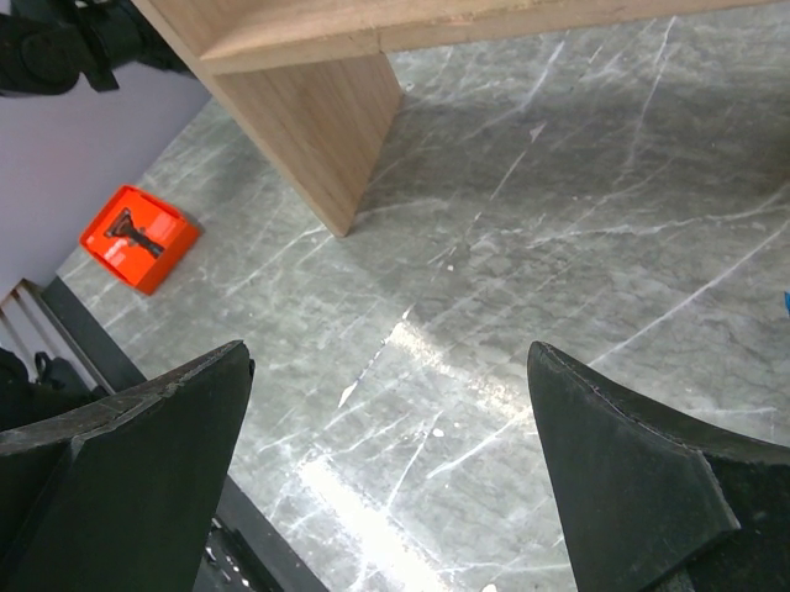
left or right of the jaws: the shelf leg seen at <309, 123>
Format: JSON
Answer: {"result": "left"}
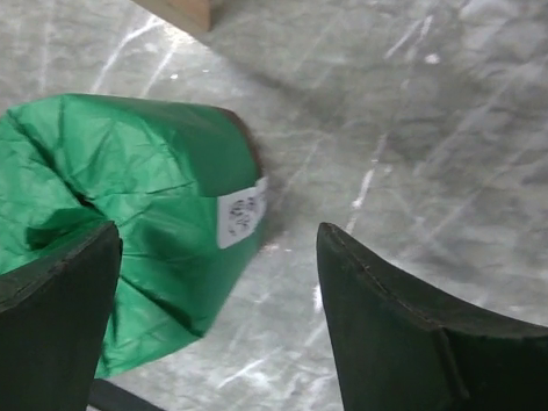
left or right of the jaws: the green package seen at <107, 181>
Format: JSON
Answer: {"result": "left"}
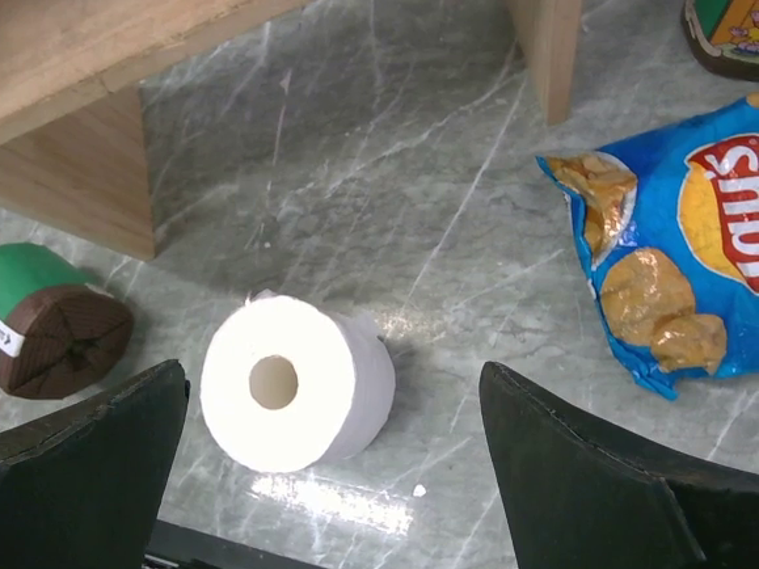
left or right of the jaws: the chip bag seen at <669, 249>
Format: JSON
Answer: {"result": "right"}
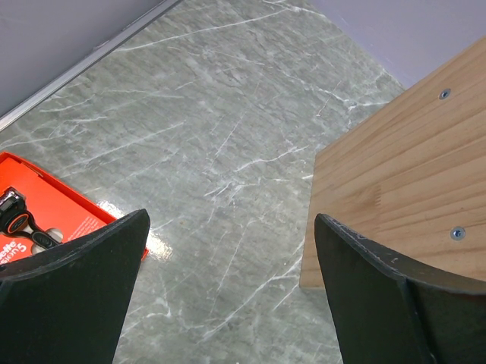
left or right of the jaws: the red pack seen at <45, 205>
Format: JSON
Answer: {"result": "left"}
